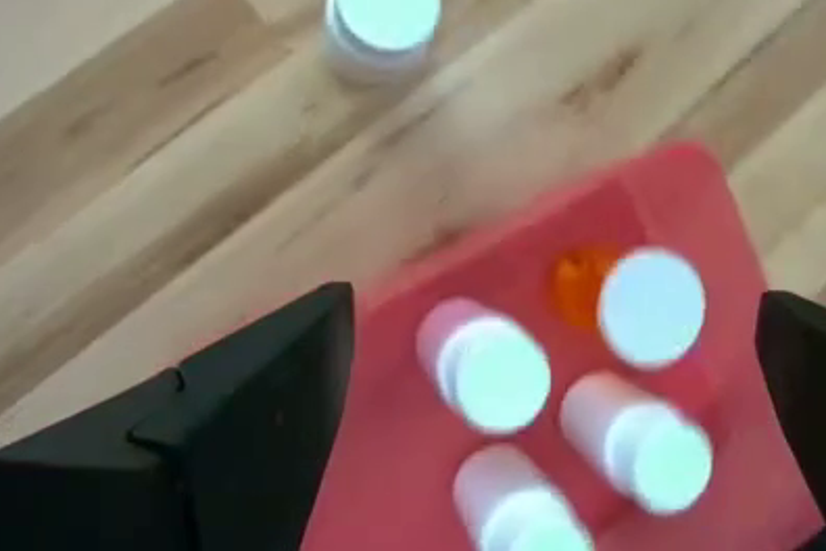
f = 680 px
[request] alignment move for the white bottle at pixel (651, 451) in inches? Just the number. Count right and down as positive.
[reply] (1.9, 4.9)
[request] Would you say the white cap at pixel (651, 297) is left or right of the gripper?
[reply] right
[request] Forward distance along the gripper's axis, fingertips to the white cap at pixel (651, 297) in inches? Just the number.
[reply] 5.7
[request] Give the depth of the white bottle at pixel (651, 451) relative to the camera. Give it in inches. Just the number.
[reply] 10.4
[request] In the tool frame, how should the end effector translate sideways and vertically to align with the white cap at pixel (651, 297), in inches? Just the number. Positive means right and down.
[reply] (1.9, 2.8)
